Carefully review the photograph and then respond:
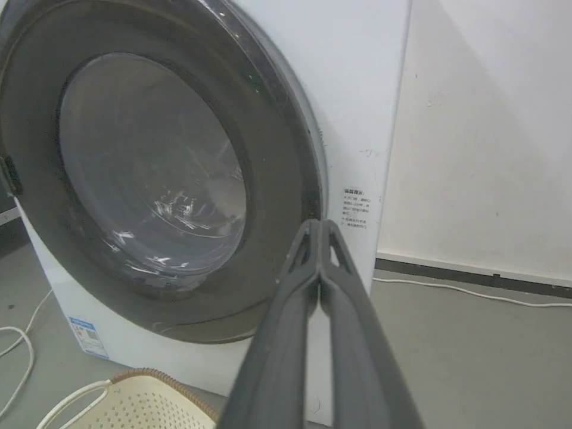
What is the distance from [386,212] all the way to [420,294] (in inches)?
10.71

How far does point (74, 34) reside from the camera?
31.7 centimetres

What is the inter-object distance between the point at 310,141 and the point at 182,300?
29.2cm

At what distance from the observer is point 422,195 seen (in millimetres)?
827

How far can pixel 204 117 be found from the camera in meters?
0.37

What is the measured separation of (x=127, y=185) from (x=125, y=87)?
0.511ft

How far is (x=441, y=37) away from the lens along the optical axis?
663mm

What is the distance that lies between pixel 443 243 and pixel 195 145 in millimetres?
782

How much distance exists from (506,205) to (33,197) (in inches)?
40.98

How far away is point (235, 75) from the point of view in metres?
0.26

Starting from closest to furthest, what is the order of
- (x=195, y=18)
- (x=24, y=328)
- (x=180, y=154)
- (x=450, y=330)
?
1. (x=195, y=18)
2. (x=180, y=154)
3. (x=450, y=330)
4. (x=24, y=328)

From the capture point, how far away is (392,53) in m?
0.25

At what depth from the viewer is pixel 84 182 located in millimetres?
475

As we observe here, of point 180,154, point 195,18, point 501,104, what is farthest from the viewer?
point 501,104

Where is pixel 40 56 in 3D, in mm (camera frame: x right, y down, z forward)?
(-288, -185, 351)

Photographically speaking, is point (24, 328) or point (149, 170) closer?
point (149, 170)

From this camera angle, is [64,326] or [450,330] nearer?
[450,330]

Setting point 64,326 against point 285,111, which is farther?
point 64,326

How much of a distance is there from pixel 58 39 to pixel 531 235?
1.08 metres

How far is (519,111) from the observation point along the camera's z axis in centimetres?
66.4

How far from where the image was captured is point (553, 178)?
69.4 cm

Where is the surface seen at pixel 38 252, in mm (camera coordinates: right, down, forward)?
(-463, 72, 572)

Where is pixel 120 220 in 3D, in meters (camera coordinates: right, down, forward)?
(-0.271, 0.010, 0.501)
